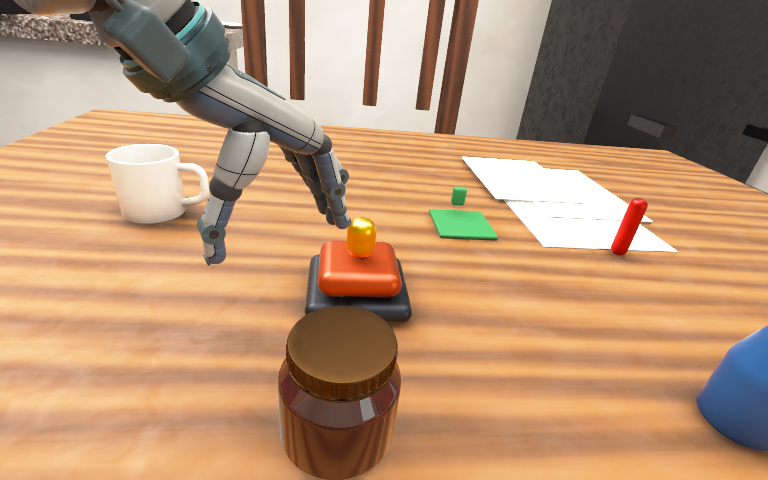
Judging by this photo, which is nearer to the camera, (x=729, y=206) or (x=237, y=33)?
(x=729, y=206)

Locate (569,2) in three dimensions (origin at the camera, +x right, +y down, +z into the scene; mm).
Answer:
(858, -1098, 1870)

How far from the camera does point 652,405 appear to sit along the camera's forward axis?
0.356 metres

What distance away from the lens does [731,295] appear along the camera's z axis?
20.87 inches

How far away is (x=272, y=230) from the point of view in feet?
1.845

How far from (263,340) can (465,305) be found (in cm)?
22.0

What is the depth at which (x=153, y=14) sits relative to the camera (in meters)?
0.158

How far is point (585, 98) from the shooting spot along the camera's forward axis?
67.79 inches

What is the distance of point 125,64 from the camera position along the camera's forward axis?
231 millimetres

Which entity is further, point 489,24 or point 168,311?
point 489,24

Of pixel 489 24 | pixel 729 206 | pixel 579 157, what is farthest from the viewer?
pixel 489 24

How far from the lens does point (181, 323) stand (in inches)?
15.25

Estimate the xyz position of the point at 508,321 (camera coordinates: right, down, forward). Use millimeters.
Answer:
(135, 88, 438)

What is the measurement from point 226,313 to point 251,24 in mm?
1208

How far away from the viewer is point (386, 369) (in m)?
0.246

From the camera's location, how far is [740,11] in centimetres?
152.4

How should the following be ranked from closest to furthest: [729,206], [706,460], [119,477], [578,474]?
[119,477] → [578,474] → [706,460] → [729,206]

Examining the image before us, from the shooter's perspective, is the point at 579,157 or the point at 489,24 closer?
the point at 579,157

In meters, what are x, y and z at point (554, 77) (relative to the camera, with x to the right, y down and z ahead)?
(0.833, -0.794, 1.974)

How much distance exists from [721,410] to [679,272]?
0.964ft

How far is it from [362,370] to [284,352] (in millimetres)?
150

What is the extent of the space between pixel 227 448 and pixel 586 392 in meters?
0.301

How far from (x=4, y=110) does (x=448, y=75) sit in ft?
5.244
